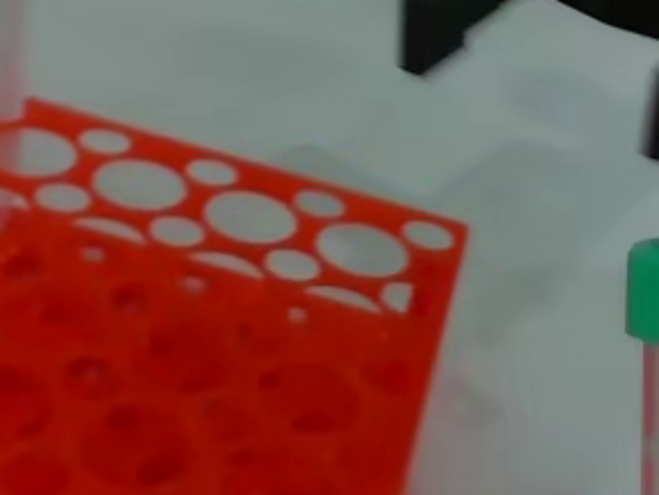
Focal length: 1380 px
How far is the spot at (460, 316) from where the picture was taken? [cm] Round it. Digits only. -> 50
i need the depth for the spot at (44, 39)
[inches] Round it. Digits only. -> 24
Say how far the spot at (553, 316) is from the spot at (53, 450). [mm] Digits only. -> 228
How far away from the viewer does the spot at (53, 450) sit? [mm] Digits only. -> 346
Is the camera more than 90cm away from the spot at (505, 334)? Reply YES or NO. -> NO.
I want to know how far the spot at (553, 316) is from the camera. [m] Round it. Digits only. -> 0.51
